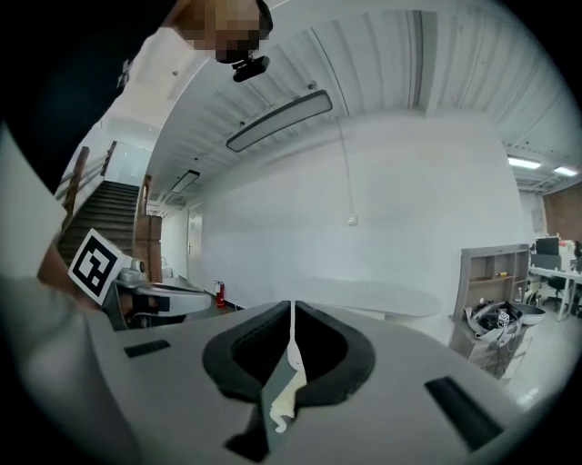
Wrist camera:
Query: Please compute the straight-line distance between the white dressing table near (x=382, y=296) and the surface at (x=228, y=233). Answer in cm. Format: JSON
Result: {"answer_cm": 228}
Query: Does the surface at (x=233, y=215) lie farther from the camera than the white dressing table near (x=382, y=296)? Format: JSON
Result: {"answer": true}
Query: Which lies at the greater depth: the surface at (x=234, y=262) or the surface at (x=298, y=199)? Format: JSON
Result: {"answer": "surface at (x=234, y=262)"}
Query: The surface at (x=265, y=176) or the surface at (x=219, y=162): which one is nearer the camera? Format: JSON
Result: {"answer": "surface at (x=265, y=176)"}
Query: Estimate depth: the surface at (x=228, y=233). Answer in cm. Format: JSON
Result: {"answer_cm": 221}
